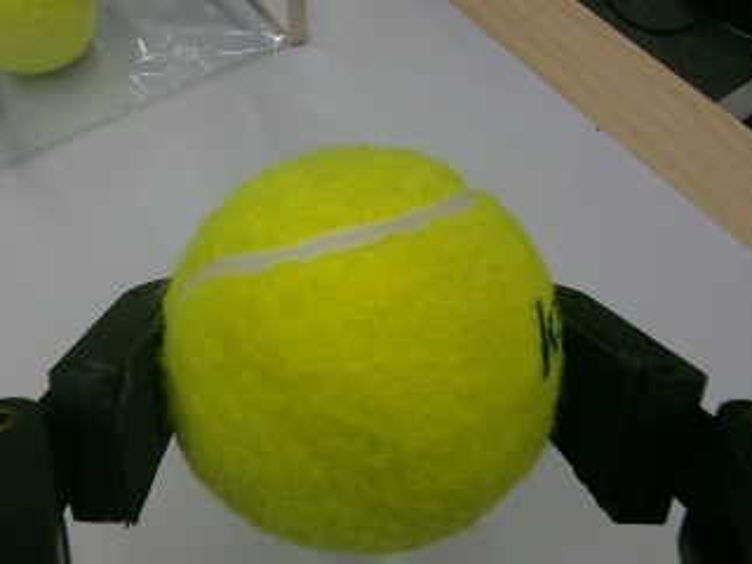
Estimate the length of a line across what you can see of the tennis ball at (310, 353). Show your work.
Physical span ≈ 5.8 cm
Edges: (166, 363), (557, 337)
Span in pixels = √((557 - 166)² + (363 - 337)²) = 392 px
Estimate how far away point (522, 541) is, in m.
0.175
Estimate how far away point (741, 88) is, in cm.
112.5
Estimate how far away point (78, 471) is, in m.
0.070
